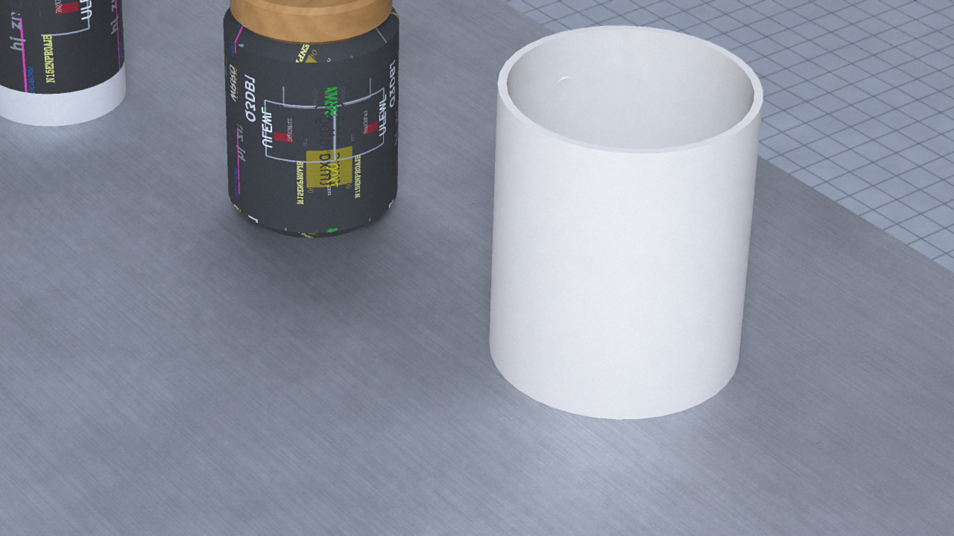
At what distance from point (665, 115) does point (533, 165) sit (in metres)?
0.087

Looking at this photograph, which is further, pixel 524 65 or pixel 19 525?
pixel 524 65

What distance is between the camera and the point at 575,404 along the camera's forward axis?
93.6 centimetres

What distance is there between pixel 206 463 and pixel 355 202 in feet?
0.497

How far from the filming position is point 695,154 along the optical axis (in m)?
0.884

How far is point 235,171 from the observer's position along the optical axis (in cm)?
102.7

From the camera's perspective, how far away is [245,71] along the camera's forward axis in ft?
3.267

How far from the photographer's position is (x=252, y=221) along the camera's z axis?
40.94 inches

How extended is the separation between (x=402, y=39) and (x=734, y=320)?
284 millimetres

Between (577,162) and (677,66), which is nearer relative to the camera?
(577,162)

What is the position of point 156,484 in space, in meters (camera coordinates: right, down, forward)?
(-0.107, 0.072, 0.898)

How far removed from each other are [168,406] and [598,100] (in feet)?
0.616

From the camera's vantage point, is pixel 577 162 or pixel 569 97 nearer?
pixel 577 162

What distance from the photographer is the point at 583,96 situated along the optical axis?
0.964 metres

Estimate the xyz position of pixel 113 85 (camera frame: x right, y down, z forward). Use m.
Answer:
(-0.149, -0.075, 1.106)

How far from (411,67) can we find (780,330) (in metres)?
0.240

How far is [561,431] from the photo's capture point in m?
0.929

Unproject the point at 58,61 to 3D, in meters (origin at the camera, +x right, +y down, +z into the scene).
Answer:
(-0.168, -0.083, 1.083)

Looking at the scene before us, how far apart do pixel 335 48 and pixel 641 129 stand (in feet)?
0.380

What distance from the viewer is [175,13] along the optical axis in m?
1.185

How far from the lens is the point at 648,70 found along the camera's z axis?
0.959 meters
